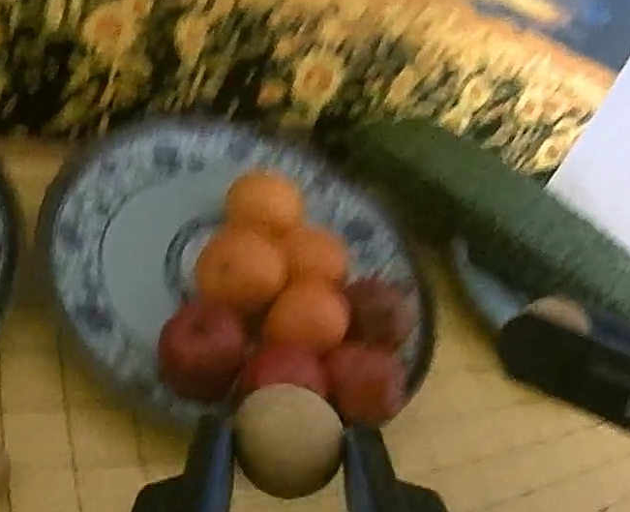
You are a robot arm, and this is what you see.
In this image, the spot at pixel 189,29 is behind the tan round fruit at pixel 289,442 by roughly 146 millimeters.
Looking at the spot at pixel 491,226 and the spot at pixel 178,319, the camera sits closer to the spot at pixel 178,319.
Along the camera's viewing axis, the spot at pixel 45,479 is 169 millimeters out.
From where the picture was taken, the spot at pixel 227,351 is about 194 millimeters away.
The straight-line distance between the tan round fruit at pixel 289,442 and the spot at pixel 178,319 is 92 millimeters.
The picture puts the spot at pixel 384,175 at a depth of 302 millimeters.
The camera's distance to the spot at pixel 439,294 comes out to 311 millimeters.
